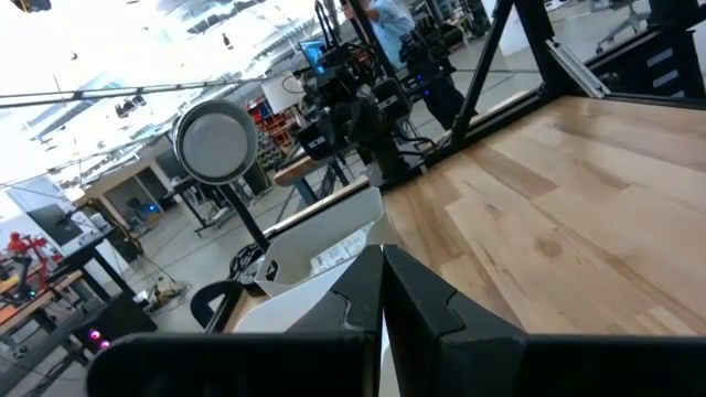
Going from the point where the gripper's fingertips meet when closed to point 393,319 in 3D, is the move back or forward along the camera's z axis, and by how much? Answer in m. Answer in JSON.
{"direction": "back", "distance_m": 0.022}

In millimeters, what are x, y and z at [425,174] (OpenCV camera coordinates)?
(142, -54, 732)

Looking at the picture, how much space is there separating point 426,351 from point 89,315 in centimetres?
371.4

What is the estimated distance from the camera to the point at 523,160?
56.2 centimetres

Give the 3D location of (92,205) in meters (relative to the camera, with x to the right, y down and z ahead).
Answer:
(-2.951, 0.049, 3.958)

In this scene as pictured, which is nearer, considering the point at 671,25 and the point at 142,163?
the point at 671,25

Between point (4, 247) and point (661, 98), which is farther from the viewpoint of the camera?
point (4, 247)

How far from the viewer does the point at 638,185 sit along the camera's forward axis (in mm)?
373

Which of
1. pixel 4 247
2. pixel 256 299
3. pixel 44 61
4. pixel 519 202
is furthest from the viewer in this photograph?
pixel 44 61

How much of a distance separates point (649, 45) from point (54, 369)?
4223 millimetres

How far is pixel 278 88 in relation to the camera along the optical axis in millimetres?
2286

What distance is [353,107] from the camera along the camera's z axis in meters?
0.590

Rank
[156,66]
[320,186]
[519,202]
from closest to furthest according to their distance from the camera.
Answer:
[519,202]
[320,186]
[156,66]

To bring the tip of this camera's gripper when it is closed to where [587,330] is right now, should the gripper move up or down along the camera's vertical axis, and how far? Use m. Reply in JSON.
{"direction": "down", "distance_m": 0.079}

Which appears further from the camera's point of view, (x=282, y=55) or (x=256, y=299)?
(x=282, y=55)

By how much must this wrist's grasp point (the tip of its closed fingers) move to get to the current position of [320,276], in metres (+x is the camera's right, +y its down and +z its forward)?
(-0.049, 0.064, 0.285)

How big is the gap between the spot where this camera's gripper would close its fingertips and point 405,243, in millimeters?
430

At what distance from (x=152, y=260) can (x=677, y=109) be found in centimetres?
465.5

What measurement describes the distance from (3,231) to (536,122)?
13.251ft

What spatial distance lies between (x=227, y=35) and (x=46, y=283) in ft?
10.114

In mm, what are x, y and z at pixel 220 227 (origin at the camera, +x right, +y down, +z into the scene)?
(-1702, 331, 4473)

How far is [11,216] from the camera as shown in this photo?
3057 millimetres

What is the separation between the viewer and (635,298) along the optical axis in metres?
0.270

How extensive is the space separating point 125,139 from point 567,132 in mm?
4802

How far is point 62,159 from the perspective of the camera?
386.1 cm

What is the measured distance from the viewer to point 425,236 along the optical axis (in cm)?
51.7

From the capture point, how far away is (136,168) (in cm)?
431.1
